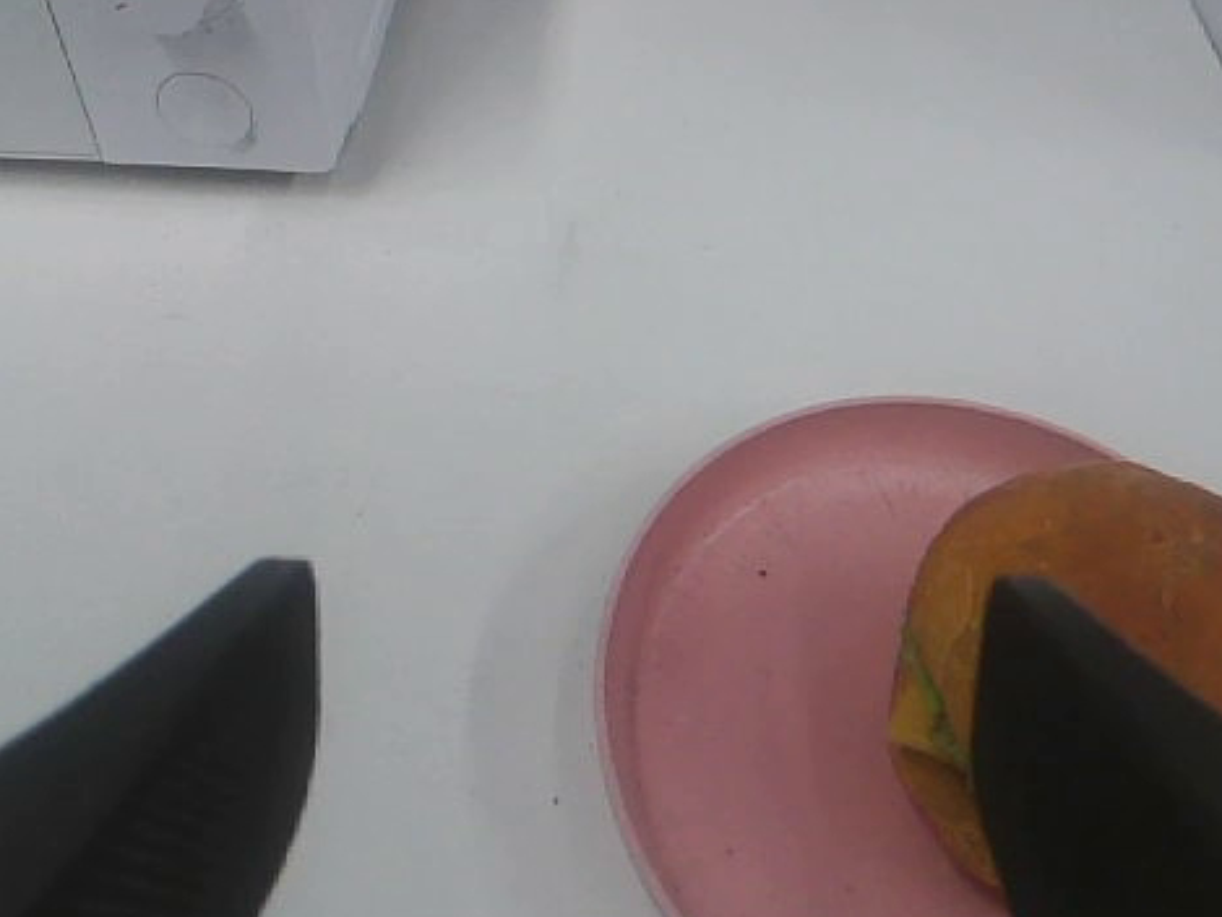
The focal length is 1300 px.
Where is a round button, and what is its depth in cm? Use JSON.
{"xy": [207, 113], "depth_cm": 50.4}
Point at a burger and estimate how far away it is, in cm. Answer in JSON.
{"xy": [1197, 587], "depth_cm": 29.2}
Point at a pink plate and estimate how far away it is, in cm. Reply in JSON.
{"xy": [785, 855], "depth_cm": 33.8}
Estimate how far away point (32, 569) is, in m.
0.408
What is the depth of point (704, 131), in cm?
57.0
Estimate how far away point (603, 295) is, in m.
0.498
